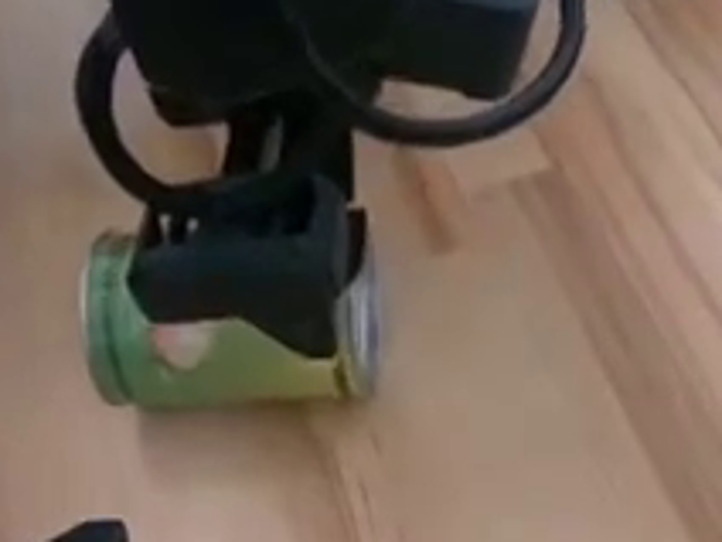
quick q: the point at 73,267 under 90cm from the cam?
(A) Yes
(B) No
(A)
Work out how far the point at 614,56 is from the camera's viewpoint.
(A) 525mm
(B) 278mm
(A)
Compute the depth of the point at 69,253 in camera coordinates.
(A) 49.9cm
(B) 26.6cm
(A)
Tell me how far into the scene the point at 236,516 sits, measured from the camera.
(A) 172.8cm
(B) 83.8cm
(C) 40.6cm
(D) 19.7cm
(C)
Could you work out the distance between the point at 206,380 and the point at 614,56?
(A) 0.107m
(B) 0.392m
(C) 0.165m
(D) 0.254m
(D)
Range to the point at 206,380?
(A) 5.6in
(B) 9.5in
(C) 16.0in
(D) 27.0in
(C)
